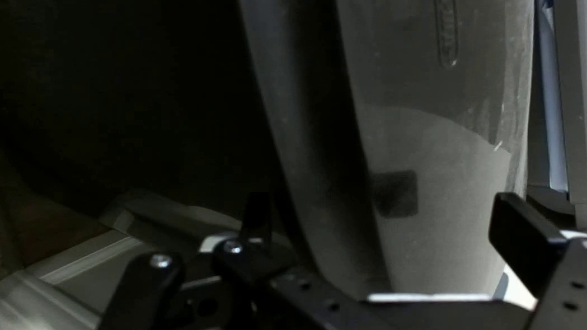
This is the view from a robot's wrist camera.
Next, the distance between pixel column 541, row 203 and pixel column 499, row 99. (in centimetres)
Around 34 centimetres.
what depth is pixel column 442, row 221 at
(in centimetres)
Around 17 centimetres.
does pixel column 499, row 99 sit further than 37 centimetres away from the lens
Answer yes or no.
No.
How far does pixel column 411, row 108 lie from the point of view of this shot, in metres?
Around 0.14 metres.
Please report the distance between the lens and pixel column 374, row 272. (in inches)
Around 6 inches.
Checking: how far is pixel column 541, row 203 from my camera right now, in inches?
Around 18 inches.
